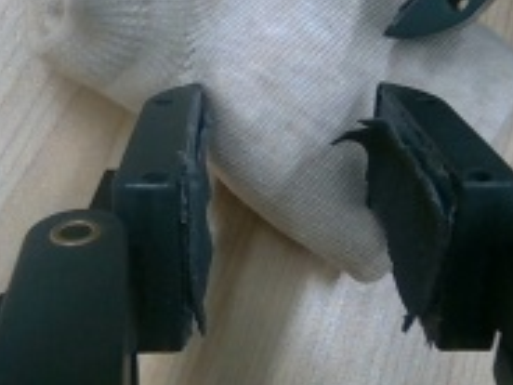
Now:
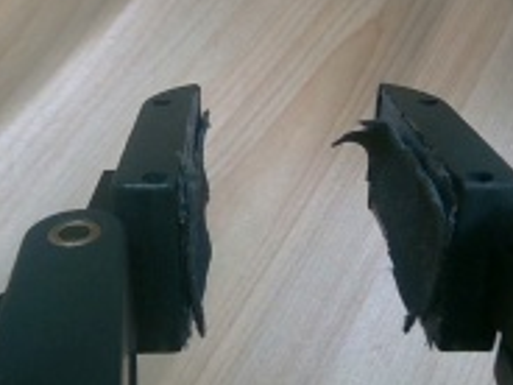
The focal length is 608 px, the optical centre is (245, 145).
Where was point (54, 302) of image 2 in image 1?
on the gripper
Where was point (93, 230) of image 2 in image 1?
on the gripper
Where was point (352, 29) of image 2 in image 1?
hidden
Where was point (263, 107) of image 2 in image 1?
out of view
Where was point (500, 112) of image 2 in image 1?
hidden
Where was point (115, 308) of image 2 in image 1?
on the gripper
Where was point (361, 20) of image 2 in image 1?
hidden
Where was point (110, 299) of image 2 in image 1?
on the gripper
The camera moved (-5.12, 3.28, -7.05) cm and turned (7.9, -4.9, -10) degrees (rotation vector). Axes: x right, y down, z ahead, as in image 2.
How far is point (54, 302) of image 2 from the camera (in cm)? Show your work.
In image 1: it moves with the camera, so can't triangulate
Estimated depth ~ 6.5 cm
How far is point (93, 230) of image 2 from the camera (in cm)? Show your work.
In image 1: it moves with the camera, so can't triangulate
Estimated depth ~ 7.7 cm
